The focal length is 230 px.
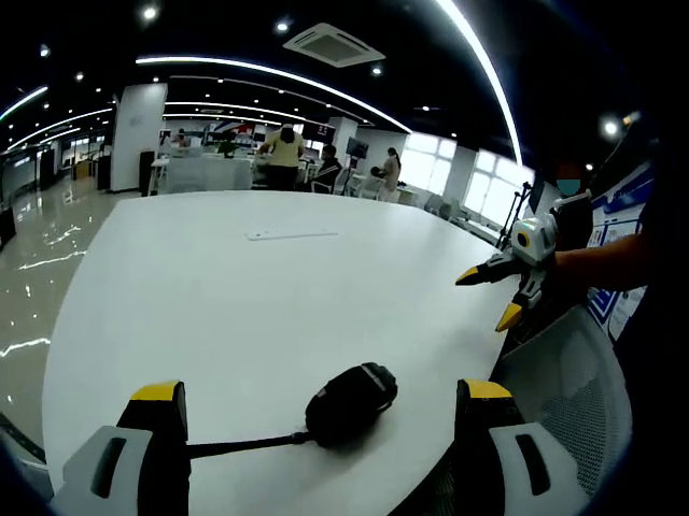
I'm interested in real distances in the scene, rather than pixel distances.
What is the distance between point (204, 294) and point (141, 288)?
124 mm

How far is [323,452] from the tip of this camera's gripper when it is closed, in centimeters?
12.9

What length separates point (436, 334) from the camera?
376mm

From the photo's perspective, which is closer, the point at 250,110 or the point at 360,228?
the point at 360,228

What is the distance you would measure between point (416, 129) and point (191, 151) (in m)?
6.240

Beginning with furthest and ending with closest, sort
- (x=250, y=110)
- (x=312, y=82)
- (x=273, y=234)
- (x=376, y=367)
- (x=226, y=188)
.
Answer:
(x=250, y=110), (x=312, y=82), (x=226, y=188), (x=273, y=234), (x=376, y=367)

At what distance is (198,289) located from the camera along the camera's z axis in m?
0.335

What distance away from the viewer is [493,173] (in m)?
4.457

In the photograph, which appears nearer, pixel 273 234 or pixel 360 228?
pixel 273 234

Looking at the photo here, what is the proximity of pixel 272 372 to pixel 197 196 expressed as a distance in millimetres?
885

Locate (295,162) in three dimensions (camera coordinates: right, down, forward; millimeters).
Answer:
(-572, -1732, 3241)

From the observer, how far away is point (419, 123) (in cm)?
521.2

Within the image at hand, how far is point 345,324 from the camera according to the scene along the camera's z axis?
0.354 m

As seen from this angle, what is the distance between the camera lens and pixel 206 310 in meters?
0.303

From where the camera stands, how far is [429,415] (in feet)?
0.743

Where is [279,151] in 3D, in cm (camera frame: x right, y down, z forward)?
(-81.2, -189.0, 309.1)

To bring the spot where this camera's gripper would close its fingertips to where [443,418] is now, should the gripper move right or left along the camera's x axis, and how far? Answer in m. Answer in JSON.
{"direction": "right", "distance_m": 0.138}

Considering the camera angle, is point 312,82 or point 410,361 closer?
point 410,361

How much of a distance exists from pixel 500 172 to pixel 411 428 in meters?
6.548

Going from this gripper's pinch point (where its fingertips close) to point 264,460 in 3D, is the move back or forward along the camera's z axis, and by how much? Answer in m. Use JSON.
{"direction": "forward", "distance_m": 0.035}

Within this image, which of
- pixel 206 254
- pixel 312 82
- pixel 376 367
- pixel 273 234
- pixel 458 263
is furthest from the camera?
pixel 312 82

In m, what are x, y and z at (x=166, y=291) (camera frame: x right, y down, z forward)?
(-0.275, 0.030, 0.306)

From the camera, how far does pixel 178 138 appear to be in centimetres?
408.3

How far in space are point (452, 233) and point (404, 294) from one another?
3.539 ft

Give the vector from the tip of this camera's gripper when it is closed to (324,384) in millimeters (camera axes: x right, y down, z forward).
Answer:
(-12, 73, 133)

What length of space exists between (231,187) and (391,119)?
20.130ft

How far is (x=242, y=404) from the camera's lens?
198 mm
